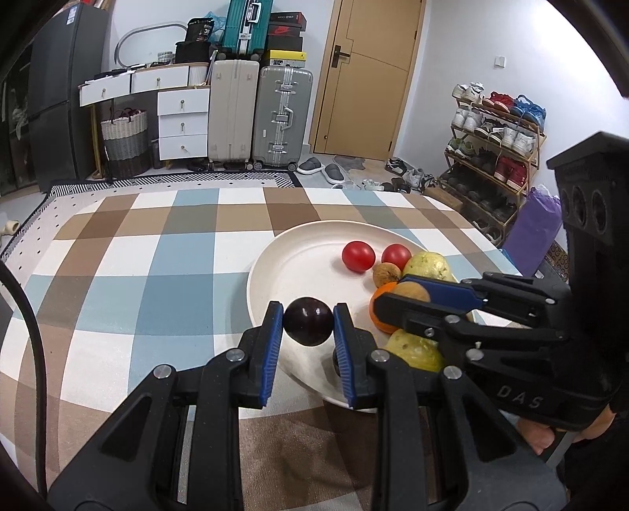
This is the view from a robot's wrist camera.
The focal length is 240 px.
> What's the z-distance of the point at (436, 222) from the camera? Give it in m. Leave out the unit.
0.37
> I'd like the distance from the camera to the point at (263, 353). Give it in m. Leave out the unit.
0.08
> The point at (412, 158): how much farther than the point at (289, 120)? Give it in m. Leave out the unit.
0.72
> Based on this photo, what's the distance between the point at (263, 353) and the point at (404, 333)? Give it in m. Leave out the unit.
0.09
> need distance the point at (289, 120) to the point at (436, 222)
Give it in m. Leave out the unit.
1.34
